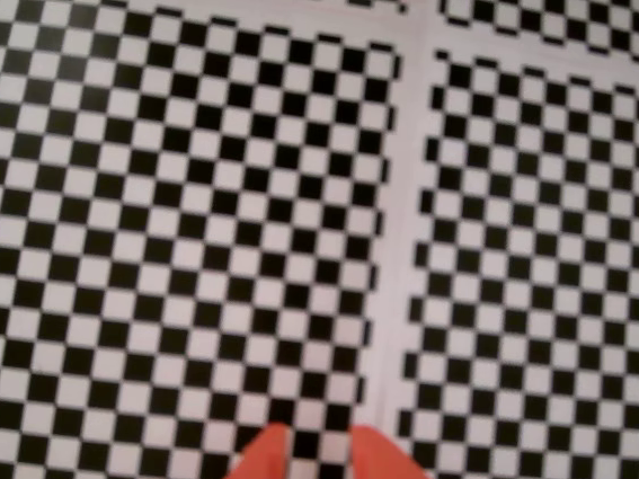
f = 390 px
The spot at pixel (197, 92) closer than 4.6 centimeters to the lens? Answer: No.
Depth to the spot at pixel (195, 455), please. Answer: 8.9 centimeters.
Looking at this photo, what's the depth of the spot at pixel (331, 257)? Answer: 9.5 centimeters.
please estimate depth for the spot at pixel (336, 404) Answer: 9.2 centimeters.
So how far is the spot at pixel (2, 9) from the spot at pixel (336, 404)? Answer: 12.4 centimeters.
